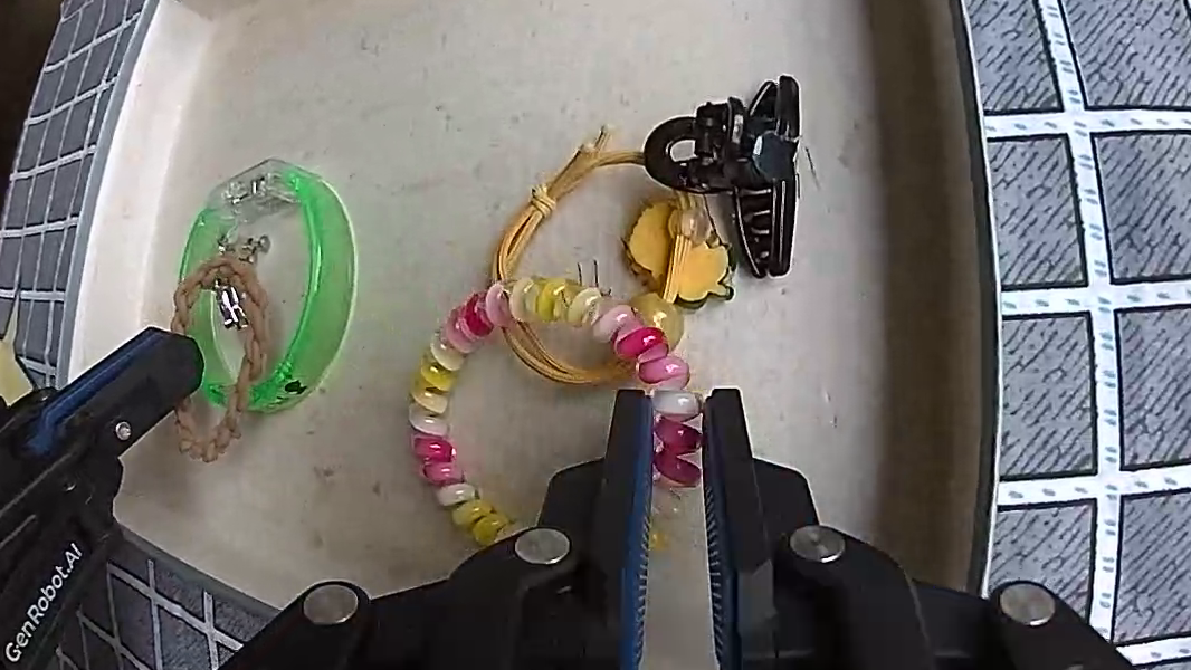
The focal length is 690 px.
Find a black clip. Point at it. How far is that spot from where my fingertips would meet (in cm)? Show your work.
Where the fingertips would meet: pixel (675, 431), depth ~ 12.9 cm
Black clip: pixel (742, 156), depth ~ 13.2 cm
Forward = object depth - fingertip depth = 13.2 - 12.9 = 0.3 cm
Right of the fingertips ~ 1.3 cm
Down from the fingertips ~ -5.3 cm
Total distance = sqrt(forward**2 + right**2 + down**2) = sqrt(0.3**2 + 1.3**2 + (-5.3)**2) = 5.5 cm
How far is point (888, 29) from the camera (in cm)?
15.0
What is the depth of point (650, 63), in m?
0.17
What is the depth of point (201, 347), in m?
0.18
